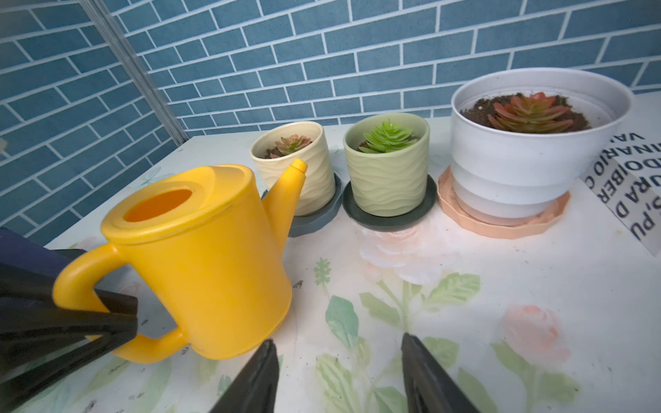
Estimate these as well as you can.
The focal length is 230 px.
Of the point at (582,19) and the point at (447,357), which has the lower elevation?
The point at (447,357).

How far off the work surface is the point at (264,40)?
Roughly 194 mm.

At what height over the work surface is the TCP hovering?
Roughly 132 mm.

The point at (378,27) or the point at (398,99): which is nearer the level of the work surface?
The point at (398,99).

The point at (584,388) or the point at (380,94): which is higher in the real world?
The point at (380,94).

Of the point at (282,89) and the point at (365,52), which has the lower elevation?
The point at (282,89).

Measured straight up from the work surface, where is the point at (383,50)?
Roughly 131 mm.

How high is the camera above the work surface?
Roughly 230 mm.

